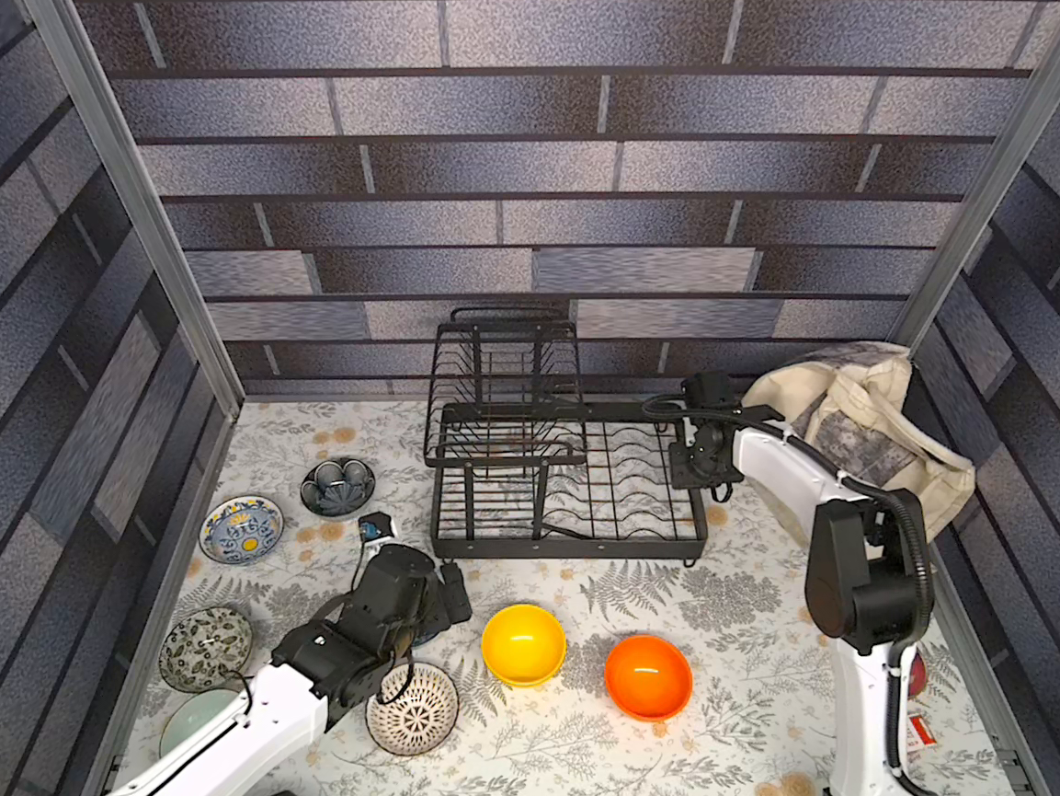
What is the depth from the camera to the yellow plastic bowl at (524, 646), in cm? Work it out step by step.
Real size: about 11.5 cm
Opposite edges: (481, 646), (566, 646)
Size in pixels = 566 - 481 = 85 px
Focal length: about 670 px
Distance from the camera = focal length * real size / size in pixels = 670 * 11.5 / 85 = 90.6 cm
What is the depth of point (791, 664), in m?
0.92
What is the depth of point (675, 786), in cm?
81.7
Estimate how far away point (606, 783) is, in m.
0.82
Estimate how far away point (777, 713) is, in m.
0.87
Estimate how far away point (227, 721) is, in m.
0.51
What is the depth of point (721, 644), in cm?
93.3
